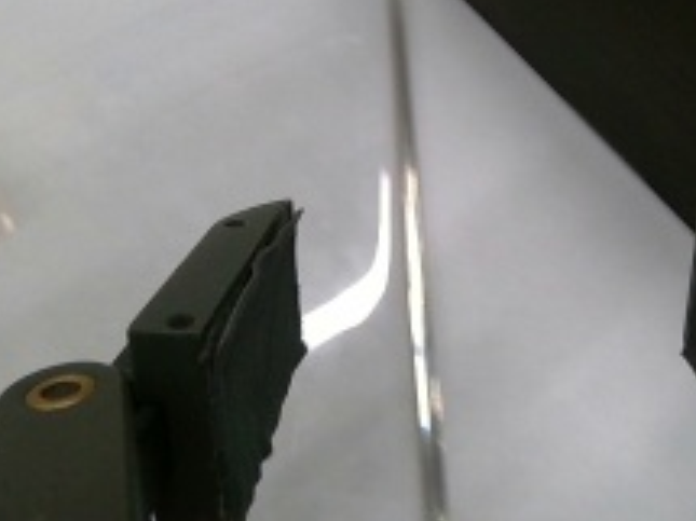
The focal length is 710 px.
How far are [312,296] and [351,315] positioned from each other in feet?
0.04

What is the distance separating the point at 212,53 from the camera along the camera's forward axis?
0.656 feet

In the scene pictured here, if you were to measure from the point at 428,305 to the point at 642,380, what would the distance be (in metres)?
0.05

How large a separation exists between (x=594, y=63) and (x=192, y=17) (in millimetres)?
114

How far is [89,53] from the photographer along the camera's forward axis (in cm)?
20.1

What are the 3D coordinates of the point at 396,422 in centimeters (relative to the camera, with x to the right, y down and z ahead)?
(1.1, 3.6, 16.0)

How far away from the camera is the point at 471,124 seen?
0.19m

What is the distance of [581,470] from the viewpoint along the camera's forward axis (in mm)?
153

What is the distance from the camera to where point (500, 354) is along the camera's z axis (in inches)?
6.46

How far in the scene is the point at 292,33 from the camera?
202mm

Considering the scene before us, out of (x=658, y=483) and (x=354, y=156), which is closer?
(x=658, y=483)

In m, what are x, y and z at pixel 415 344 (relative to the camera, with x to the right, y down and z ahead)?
(0.016, 0.020, 0.166)

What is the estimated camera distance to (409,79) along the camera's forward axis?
194 mm

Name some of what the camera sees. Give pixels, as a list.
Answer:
- clear lid (72, 33)

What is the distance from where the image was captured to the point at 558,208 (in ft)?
0.58

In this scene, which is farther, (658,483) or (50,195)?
(50,195)

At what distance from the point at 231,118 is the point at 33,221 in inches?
2.15
